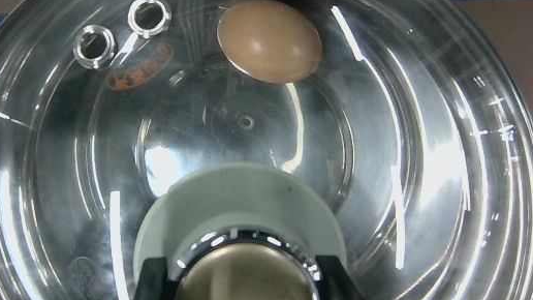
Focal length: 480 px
<question>Pushing a blind up over this picture from the bottom, which disappears first: the lid or the egg near column 268, row 38?</question>
<answer>the lid</answer>
<question>Which direction, left or right as seen in the image, should the egg near column 268, row 38 be nudged to get it closer to the lid?</question>
<answer>left</answer>
<question>From the camera's view, the space between the egg near column 268, row 38 and the lid lies on which side of the lid, right or left?</question>
<answer>right</answer>
